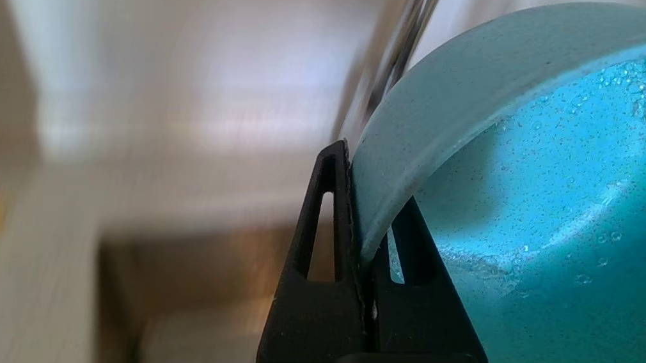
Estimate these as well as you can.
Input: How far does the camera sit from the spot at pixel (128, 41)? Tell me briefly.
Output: The depth of the spot at pixel (128, 41) is 0.365 metres.
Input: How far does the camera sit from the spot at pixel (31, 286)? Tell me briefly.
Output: The depth of the spot at pixel (31, 286) is 0.309 metres.
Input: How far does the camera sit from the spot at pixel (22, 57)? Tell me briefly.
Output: The depth of the spot at pixel (22, 57) is 0.346 metres.
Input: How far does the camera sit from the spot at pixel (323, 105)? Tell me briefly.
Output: The depth of the spot at pixel (323, 105) is 0.489 metres.
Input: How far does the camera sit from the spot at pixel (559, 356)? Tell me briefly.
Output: The depth of the spot at pixel (559, 356) is 0.168 metres.
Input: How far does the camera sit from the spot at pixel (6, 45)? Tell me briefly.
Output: The depth of the spot at pixel (6, 45) is 0.336 metres.
